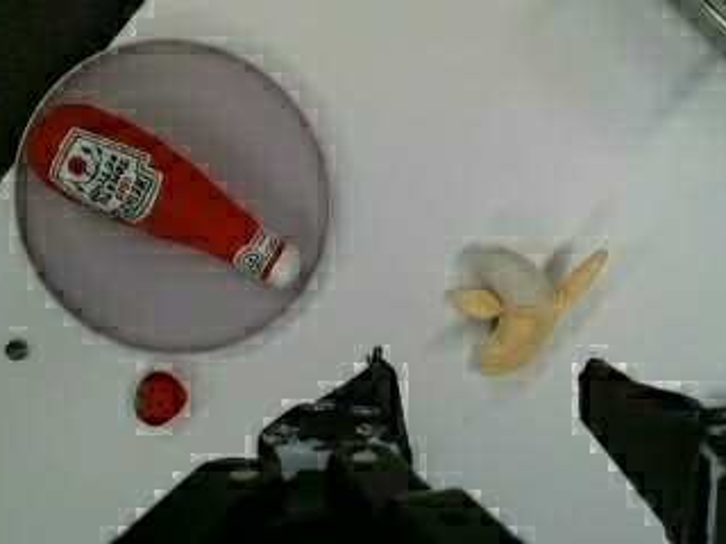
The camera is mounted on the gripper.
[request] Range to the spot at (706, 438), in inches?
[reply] 4.9 in.
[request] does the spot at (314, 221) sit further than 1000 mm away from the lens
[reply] No.
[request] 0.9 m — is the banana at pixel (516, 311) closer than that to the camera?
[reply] Yes.
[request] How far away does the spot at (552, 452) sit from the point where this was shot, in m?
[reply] 0.588 m.
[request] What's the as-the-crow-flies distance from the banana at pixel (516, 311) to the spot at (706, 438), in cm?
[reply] 45.1 cm.
